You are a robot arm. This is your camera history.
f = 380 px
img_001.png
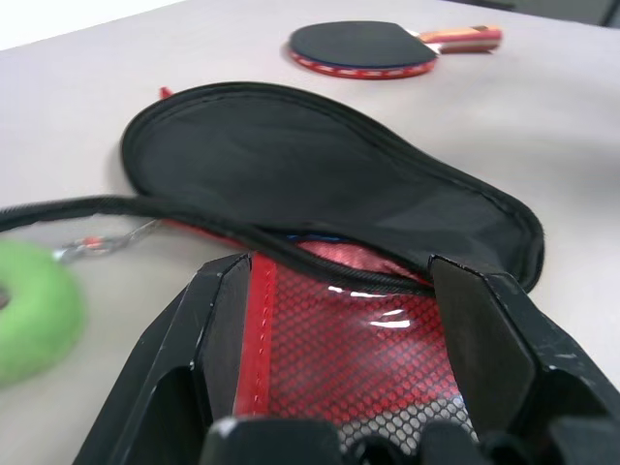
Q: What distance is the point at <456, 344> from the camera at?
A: 9 centimeters
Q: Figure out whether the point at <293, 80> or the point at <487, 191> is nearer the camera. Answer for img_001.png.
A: The point at <487, 191>
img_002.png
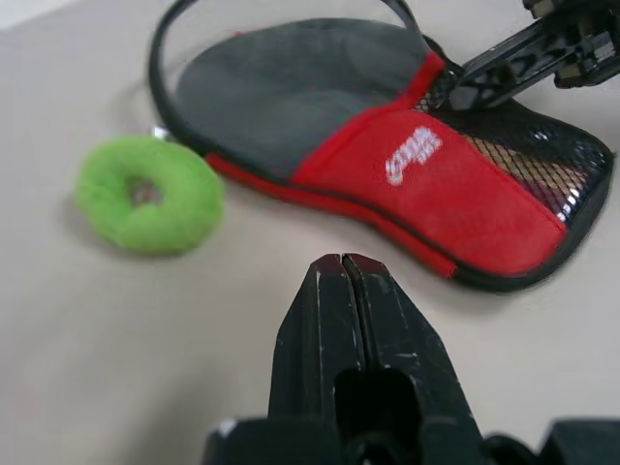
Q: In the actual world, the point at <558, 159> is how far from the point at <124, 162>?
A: 22 centimeters
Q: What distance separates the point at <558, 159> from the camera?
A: 20 centimeters
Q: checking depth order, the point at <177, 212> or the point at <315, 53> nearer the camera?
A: The point at <177, 212>
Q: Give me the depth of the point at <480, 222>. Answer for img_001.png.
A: 22 centimeters
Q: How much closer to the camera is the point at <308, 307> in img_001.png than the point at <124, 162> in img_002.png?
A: 3 centimeters
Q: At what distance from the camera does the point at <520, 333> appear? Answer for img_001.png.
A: 6 centimeters
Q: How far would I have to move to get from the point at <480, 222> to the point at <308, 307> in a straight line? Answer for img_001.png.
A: 12 centimeters
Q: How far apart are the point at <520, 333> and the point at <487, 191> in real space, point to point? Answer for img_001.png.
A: 19 centimeters
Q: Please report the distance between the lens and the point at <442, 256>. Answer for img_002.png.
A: 18 centimeters
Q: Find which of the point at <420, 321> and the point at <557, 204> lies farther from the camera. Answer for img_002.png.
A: The point at <557, 204>
